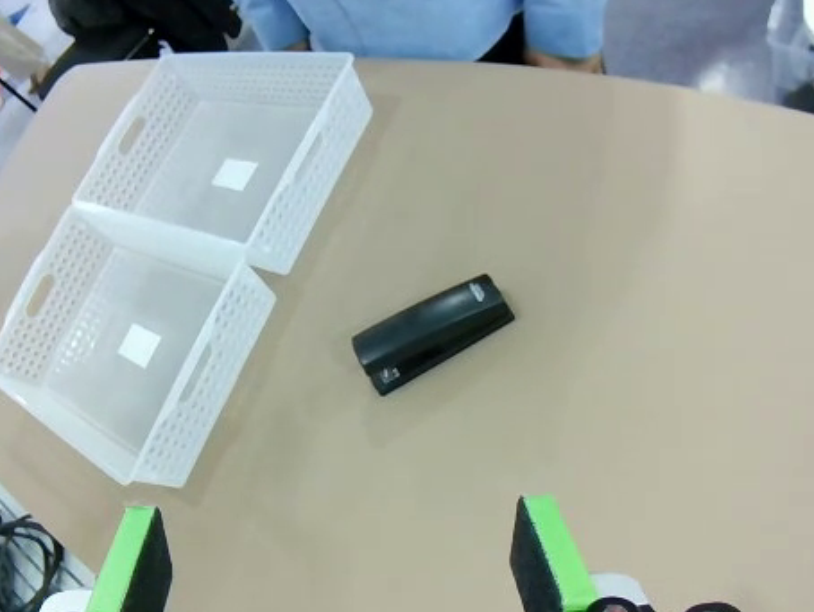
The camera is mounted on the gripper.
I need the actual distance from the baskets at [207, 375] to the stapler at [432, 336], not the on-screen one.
19.2 cm
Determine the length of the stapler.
11.2 cm
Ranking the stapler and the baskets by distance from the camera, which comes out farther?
the baskets
